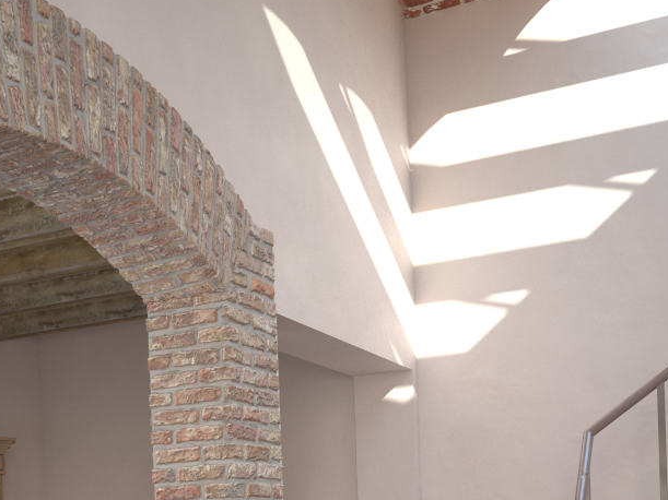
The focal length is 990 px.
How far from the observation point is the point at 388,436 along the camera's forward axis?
19.7 ft

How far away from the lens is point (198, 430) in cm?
399

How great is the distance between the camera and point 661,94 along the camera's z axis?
596 cm

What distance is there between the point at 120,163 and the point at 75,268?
1.95m

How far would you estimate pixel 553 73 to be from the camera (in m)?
6.25

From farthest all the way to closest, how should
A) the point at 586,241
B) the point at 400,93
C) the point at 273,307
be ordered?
the point at 400,93
the point at 586,241
the point at 273,307

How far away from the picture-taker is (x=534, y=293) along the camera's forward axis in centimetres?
597

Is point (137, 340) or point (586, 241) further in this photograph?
point (137, 340)

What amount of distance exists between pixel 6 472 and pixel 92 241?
3466 millimetres

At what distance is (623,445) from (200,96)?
301 centimetres

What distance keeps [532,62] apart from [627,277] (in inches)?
54.5

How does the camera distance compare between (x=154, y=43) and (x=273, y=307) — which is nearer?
(x=154, y=43)

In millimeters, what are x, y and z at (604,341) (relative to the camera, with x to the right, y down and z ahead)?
(1518, 501, 5730)

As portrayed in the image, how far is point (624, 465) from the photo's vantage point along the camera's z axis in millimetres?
5498

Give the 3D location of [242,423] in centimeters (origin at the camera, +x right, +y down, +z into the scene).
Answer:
(-37, 68, 402)

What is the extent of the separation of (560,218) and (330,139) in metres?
1.51

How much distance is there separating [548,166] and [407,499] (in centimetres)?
206

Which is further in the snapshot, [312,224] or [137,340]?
[137,340]

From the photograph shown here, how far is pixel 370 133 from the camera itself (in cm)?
590

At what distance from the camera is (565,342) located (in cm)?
582

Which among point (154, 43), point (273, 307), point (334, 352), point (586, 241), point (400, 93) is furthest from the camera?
point (400, 93)

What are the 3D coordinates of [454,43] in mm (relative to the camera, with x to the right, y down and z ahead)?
(707, -1161, 6560)

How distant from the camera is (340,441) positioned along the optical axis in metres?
6.23
